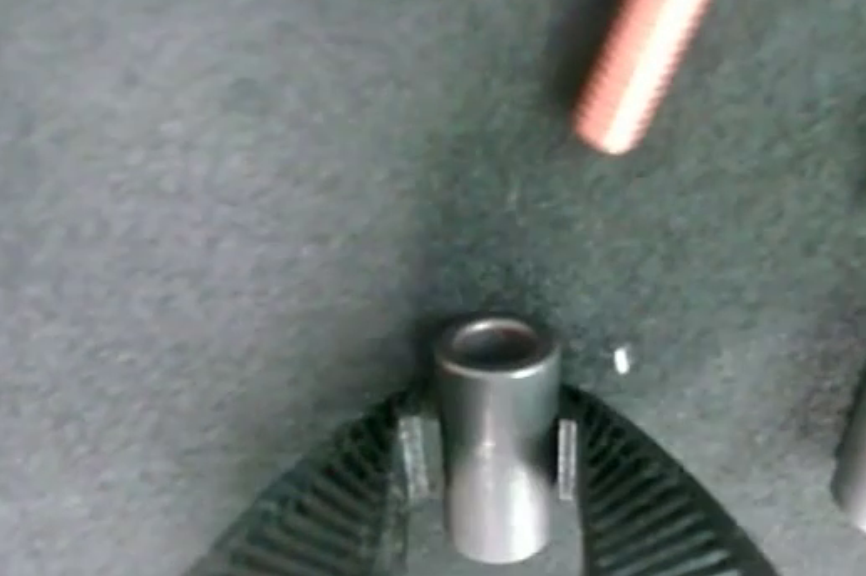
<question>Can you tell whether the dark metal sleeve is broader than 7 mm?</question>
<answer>yes</answer>
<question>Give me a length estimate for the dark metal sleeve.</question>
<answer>39 mm</answer>
